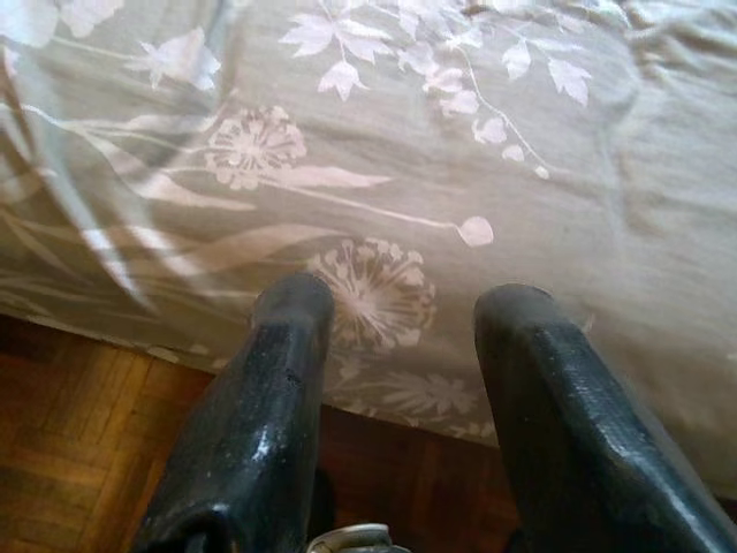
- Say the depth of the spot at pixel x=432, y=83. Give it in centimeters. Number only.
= 31.1
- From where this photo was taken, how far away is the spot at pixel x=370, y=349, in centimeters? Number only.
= 29.5
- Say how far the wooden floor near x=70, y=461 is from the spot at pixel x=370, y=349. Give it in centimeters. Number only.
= 54.2
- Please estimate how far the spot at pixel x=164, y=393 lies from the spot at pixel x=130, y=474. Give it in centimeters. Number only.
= 10.9
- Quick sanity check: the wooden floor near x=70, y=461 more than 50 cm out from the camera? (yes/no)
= yes
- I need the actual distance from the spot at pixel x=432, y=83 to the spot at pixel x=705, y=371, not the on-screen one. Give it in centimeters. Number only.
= 25.8
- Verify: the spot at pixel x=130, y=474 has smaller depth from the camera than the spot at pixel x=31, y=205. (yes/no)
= no
